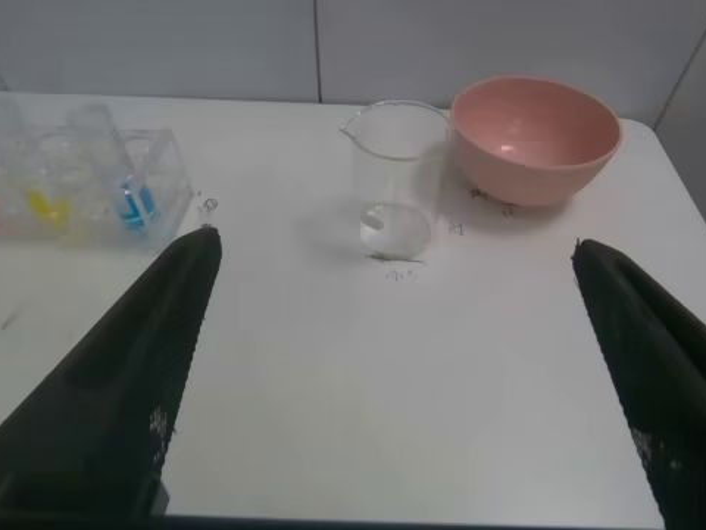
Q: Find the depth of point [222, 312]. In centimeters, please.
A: Approximately 37.6 cm.
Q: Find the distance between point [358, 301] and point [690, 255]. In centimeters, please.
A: Best guess: 29.4 cm.
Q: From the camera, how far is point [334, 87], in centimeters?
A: Looks like 56.4 cm.
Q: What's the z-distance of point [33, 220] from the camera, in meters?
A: Roughly 0.421 m.
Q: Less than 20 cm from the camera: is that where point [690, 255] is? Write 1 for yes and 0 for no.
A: 0
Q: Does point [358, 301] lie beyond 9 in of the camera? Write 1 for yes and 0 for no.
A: 1
